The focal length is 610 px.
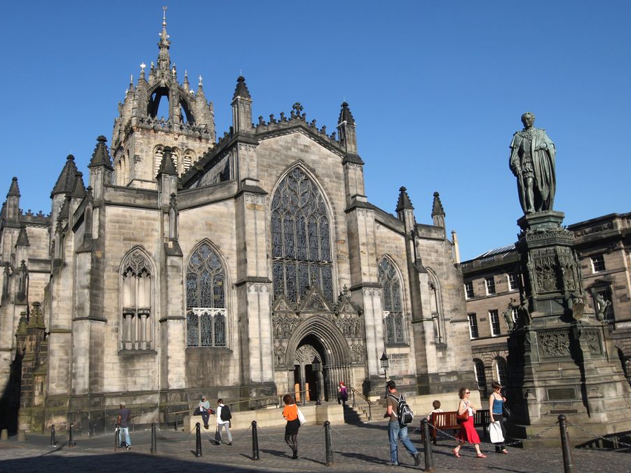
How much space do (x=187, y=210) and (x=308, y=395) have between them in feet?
37.4

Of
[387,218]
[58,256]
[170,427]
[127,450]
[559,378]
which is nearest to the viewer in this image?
[559,378]

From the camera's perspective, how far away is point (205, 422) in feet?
70.4

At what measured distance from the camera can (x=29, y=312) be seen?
1458 inches

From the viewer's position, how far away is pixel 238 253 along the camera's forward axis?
2917 cm

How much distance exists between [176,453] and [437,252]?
2294cm

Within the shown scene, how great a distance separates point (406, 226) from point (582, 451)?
2319cm

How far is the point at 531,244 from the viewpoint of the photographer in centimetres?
1481

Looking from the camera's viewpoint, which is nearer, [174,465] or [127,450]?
[174,465]

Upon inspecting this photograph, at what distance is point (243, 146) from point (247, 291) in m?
7.51

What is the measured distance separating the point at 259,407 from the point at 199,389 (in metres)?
2.75

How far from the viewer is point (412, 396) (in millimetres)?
27927

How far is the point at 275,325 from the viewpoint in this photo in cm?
2844

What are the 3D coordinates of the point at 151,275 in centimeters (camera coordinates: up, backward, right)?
(-174, -2704, -724)

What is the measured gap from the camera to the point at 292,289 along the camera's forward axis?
102 feet

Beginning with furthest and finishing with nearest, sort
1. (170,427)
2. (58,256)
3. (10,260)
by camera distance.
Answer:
(10,260), (58,256), (170,427)

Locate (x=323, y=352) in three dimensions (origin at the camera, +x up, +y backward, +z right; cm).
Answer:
(-582, -3081, 40)

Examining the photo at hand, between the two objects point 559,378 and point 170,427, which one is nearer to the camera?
point 559,378

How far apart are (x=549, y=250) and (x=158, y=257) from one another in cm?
1776

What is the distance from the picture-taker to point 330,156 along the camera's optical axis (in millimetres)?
34035

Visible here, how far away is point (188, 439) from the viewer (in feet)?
68.0

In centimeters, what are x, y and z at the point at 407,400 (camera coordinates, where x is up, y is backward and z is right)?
(-712, -2660, 400)

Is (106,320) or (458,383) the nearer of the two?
(106,320)
